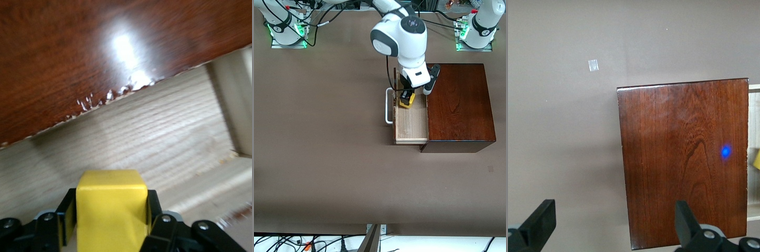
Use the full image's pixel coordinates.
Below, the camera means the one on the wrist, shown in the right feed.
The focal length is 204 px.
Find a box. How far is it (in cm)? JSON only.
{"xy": [685, 158], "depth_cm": 40.7}
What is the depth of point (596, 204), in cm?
63.2
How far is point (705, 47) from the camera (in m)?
0.581
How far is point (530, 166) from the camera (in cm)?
60.1
